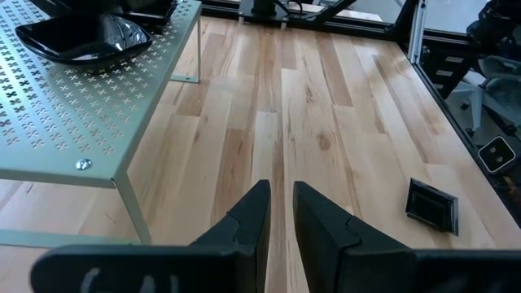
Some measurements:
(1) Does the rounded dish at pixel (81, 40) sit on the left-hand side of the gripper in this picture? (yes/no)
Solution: Yes.
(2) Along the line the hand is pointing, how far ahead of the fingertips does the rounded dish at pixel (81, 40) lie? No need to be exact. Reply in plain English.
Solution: Counting only the direction the gripper points, the rounded dish at pixel (81, 40) is ahead of the jaw tips by 6 in.
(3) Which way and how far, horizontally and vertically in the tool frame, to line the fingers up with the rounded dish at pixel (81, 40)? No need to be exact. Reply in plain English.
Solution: To center the rounded dish at pixel (81, 40) on the tool axis, the gripper moves 7 in left and 3 in up.
